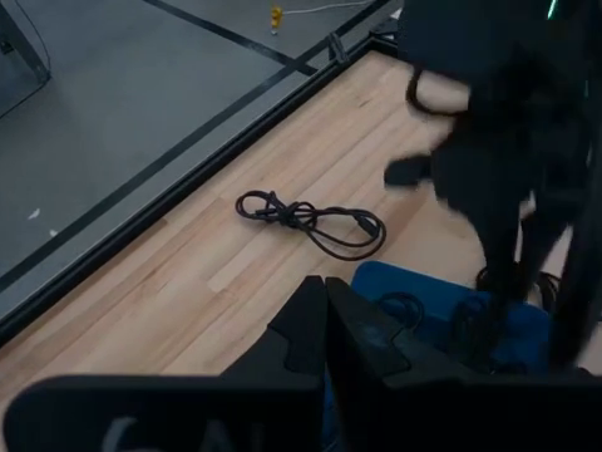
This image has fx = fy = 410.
Say the depth of the surface at column 429, row 190. I need it in m. Answer in JSON.
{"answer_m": 0.56}

How far does the camera sit from the surface at column 203, row 86, in m? Answer in JSON.
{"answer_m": 2.14}

Tell me if the surface at column 516, row 32 is beyond 0.08 m from the camera. Answer in JSON.
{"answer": true}

Depth of the surface at column 252, row 79 from the viewer, in m? Answer in JSON.
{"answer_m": 2.15}

How far off is the surface at column 20, row 112 from whoever took this picture, in m? Answer in JSON.
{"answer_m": 2.16}

Is the camera closer to the surface at column 6, row 142 than to the surface at column 408, row 200? Answer in JSON.
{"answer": false}

